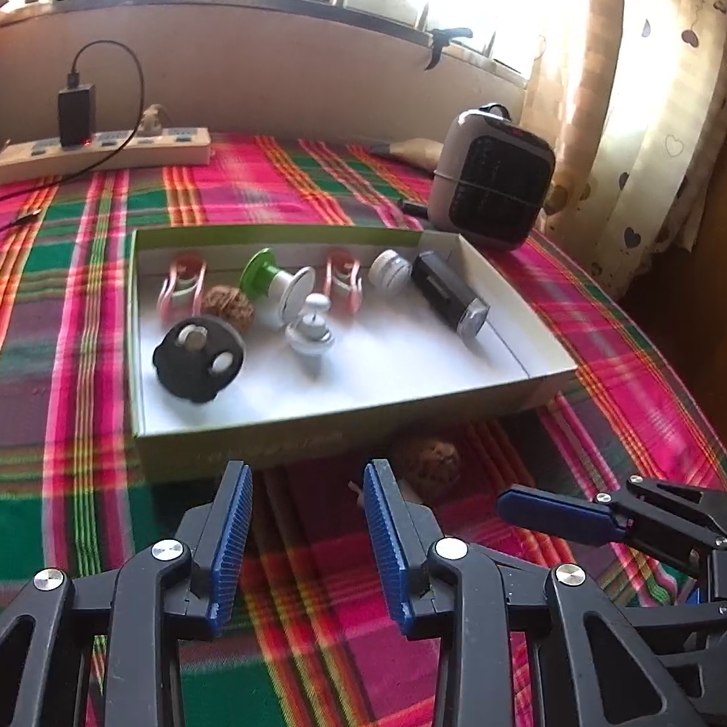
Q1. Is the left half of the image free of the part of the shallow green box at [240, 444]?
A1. no

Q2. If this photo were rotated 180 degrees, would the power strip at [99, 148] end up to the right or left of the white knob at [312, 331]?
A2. right

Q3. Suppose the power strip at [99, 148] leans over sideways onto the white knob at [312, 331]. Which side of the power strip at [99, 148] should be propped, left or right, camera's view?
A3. right

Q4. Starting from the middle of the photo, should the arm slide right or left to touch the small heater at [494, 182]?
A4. right

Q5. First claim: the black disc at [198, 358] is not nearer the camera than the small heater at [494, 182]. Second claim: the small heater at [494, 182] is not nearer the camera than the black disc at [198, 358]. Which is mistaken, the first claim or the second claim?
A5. the first claim

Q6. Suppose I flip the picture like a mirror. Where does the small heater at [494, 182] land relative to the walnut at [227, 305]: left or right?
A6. left

